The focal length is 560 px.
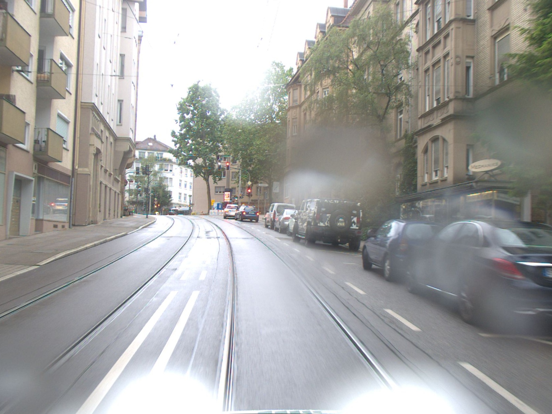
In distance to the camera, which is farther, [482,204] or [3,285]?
[482,204]

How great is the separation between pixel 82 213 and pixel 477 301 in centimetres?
2638

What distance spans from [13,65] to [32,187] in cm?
461

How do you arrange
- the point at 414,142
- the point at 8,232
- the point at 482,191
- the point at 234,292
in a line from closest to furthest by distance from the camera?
the point at 234,292
the point at 8,232
the point at 482,191
the point at 414,142

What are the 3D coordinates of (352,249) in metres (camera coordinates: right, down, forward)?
(2.96, 1.58, 21.70)

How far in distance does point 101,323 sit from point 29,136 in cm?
1648

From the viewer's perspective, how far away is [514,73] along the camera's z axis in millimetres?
16905

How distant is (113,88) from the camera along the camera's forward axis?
38.7 metres

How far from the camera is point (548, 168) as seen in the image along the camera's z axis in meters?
15.6

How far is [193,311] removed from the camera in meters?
7.94

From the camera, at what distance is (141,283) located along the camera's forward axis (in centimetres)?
1089

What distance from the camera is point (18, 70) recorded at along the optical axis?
20.1 meters

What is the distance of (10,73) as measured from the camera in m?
19.4

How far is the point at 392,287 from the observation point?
36.3 feet

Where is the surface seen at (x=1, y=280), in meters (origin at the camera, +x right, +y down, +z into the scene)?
(-5.72, 1.47, 11.60)

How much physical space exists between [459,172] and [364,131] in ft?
23.4

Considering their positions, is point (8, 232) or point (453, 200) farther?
point (453, 200)

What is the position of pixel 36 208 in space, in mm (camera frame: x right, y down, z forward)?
(-9616, 51, 22303)

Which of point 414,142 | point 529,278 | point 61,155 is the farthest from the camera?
point 414,142

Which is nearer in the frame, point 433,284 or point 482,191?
point 433,284

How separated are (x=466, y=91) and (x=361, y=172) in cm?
632

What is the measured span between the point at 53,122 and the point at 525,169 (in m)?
19.0

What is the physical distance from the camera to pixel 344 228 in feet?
69.8
